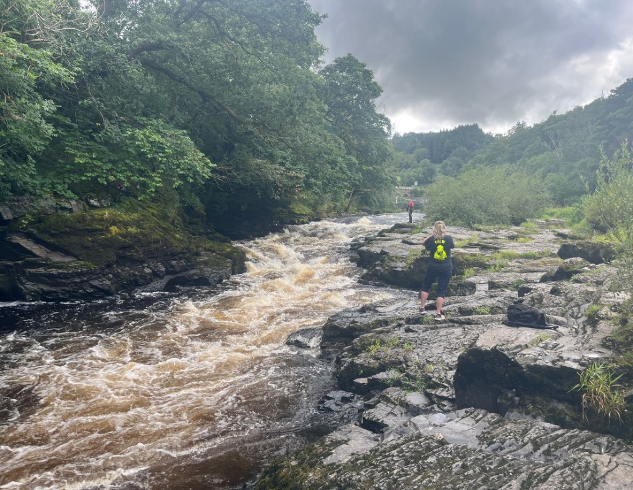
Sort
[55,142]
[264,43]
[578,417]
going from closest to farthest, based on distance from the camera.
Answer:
[578,417] < [55,142] < [264,43]

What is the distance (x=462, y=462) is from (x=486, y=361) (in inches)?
71.5

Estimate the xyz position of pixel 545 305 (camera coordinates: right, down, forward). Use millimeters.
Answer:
(4629, 1214, 7770)

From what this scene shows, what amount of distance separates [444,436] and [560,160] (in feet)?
216

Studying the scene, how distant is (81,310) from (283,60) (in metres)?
15.2

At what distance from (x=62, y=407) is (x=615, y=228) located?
1120 cm

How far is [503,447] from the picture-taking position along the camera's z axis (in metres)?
4.23

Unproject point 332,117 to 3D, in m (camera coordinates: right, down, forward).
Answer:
(1.33, -10.83, 32.78)

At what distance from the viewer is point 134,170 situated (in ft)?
43.5

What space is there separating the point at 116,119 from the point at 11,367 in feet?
30.6

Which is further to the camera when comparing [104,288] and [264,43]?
[264,43]

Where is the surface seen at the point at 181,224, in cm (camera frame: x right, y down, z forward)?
(-572, -85, 1628)

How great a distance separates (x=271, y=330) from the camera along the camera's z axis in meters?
9.56

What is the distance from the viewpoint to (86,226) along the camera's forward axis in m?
11.7

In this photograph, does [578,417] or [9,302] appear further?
[9,302]

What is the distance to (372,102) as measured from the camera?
116ft

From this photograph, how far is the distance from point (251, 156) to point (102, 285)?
29.7ft

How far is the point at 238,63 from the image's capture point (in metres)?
17.1

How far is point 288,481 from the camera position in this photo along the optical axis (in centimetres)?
415

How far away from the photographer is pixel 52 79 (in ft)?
38.5

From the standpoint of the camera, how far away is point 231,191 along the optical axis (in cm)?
2053

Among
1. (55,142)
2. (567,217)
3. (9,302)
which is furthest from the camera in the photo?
(567,217)

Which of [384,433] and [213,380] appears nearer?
[384,433]
